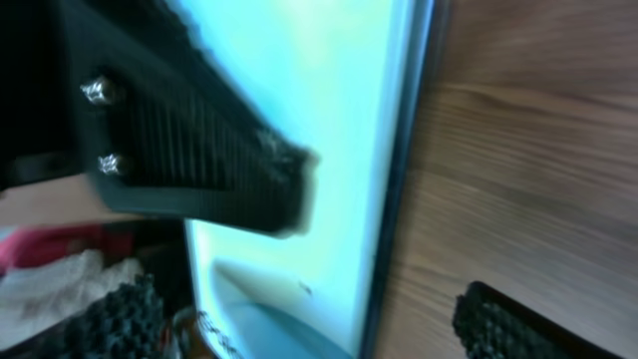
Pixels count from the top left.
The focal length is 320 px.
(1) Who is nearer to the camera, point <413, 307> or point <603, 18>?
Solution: Point <603, 18>.
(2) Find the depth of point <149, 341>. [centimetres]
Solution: 8.6 centimetres.
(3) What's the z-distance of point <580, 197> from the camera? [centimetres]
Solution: 21.0 centimetres.
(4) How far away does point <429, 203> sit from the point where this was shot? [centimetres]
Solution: 30.2 centimetres.
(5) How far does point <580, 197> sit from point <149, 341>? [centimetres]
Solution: 25.2 centimetres.
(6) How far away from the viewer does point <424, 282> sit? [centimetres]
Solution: 31.3 centimetres.
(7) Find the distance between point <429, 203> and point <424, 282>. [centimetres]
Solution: 7.8 centimetres.
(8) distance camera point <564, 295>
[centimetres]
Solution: 22.1 centimetres.
